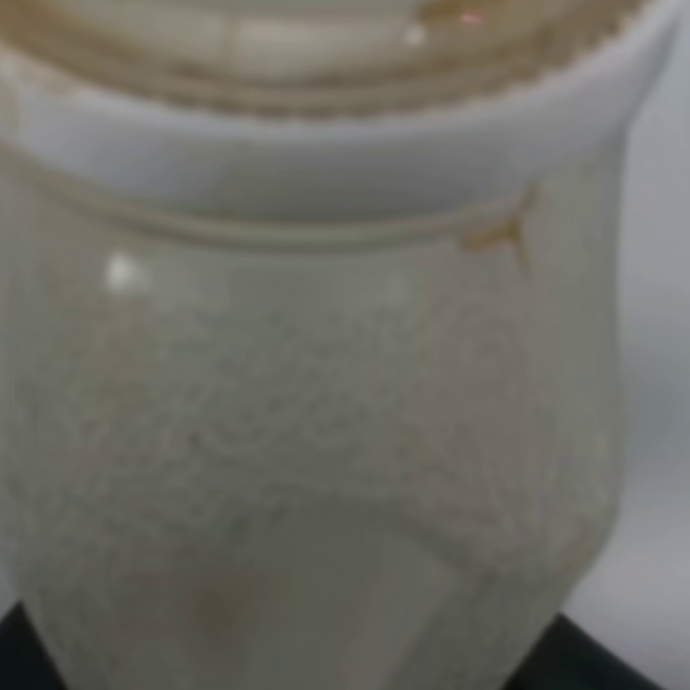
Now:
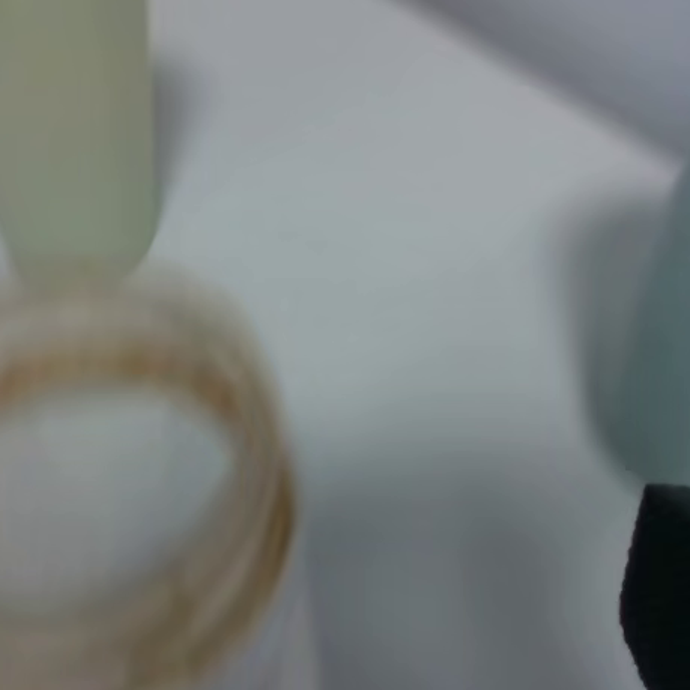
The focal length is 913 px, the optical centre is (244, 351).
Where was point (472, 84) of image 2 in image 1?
out of view
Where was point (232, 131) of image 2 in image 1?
out of view
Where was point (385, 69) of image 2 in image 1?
out of view
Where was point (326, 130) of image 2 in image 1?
out of view
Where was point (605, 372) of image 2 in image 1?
out of view
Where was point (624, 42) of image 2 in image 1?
out of view
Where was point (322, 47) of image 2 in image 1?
out of view
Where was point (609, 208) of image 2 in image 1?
out of view
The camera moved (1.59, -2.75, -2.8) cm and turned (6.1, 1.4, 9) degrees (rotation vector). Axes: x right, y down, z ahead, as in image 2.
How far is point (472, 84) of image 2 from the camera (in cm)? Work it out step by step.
In image 1: out of view, so can't triangulate
Depth ~ 38.4 cm
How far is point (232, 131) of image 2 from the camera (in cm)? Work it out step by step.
In image 1: out of view, so can't triangulate
Depth ~ 36.4 cm
